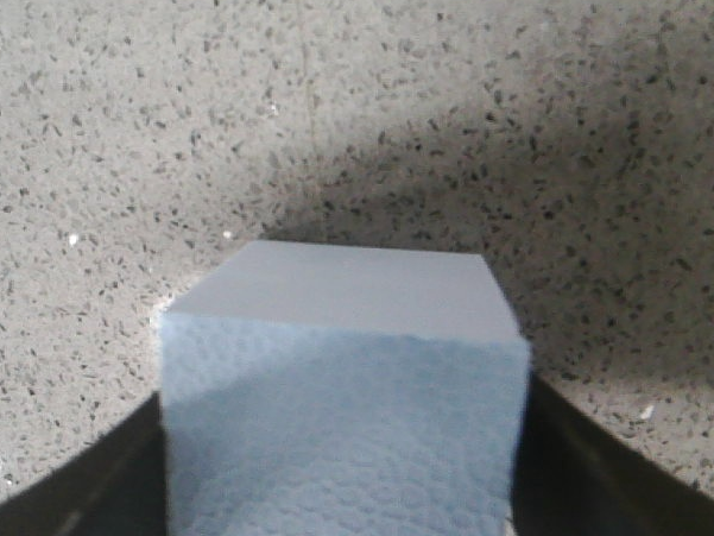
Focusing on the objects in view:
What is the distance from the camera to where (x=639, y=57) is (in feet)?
0.442

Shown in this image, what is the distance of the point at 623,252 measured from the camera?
5.70 inches

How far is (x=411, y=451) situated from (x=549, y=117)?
0.290ft

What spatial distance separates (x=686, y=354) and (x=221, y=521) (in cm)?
11.8

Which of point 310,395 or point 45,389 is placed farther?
point 45,389

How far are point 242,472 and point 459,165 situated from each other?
0.289 feet

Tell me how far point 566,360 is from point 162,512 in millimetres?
104

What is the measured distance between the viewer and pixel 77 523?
0.068 metres

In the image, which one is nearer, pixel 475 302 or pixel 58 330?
pixel 475 302

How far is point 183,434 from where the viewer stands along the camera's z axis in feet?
0.311

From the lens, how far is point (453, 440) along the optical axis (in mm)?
91

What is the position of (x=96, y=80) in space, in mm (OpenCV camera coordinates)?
(-68, -49, 151)

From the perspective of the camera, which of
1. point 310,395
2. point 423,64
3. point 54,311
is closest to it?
point 310,395

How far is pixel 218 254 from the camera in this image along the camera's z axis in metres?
0.158

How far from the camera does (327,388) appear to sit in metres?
0.091

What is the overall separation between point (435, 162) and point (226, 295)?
68 millimetres

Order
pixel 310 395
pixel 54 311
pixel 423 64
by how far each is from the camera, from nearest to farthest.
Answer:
1. pixel 310 395
2. pixel 423 64
3. pixel 54 311

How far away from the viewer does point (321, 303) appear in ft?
0.330

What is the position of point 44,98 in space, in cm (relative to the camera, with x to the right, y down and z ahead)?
(-8.3, -4.5, 15.4)

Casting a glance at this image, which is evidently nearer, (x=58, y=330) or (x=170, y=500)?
(x=170, y=500)

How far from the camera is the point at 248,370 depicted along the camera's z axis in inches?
3.61

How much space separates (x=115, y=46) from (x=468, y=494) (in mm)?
133

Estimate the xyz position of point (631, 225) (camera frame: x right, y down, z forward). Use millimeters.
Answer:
(66, -10, 143)
